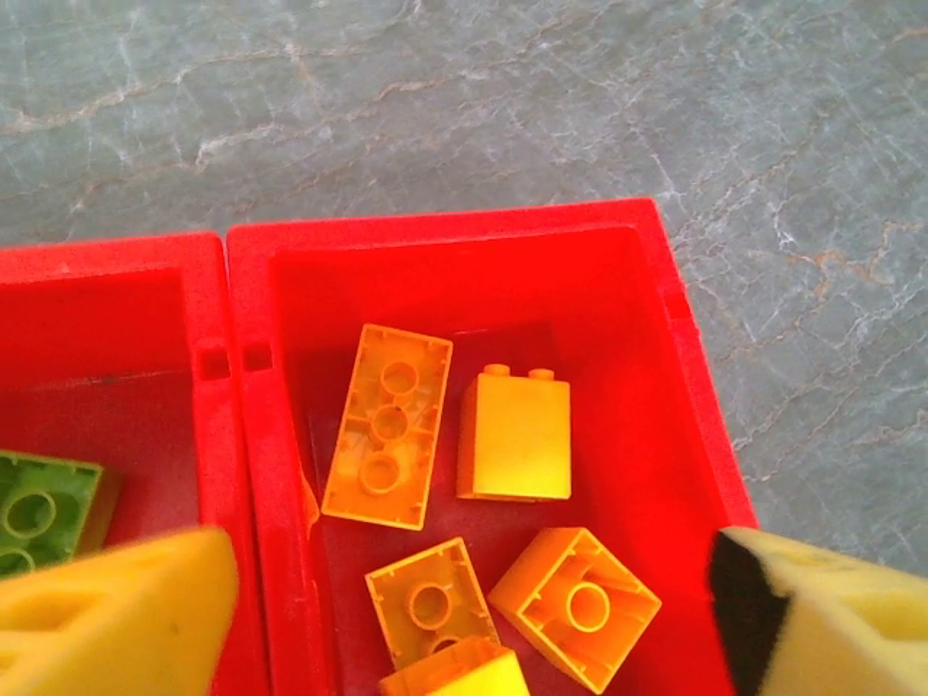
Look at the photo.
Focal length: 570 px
Putting the green brick at (55, 500) into the spot the orange-yellow lego at (387, 434) currently occupies means moving it which way in the image, right or left? Right.
If the camera wanted to lean toward the green brick at (55, 500), which way would it lean, left or right? Left.
